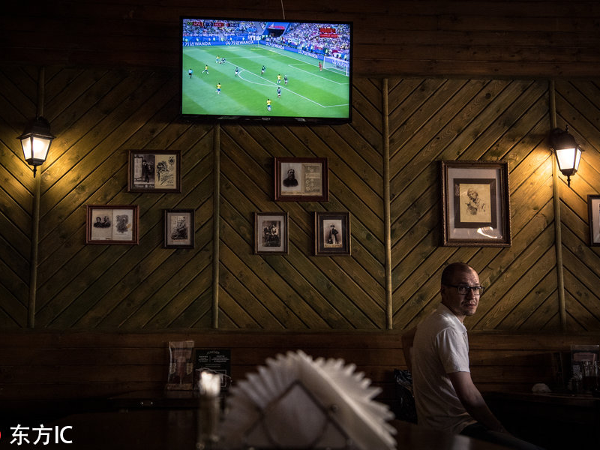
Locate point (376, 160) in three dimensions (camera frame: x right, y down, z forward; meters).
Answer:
(0.62, -0.53, 5.13)

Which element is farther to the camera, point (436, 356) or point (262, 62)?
point (262, 62)

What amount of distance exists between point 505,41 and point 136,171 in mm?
3243

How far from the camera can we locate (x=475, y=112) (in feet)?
17.2

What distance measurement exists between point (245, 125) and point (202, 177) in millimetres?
546

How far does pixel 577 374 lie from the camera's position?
15.2ft

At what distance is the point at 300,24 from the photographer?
4981mm

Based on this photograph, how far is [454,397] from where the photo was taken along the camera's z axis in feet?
11.1

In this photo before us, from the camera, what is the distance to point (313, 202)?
504cm

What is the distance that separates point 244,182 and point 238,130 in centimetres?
43

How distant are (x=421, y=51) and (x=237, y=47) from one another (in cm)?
154

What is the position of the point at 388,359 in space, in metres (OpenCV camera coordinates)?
(0.67, 1.03, 4.83)

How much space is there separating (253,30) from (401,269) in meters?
2.23

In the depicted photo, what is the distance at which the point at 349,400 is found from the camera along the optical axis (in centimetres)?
140

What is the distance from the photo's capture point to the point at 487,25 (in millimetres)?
5335

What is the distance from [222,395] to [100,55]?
291 centimetres

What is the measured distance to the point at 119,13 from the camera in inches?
203

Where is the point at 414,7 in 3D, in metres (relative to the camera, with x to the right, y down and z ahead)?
(0.96, -1.84, 5.32)

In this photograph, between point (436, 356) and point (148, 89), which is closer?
point (436, 356)

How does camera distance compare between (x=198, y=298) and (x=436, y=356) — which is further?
(x=198, y=298)

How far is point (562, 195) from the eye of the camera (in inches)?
203
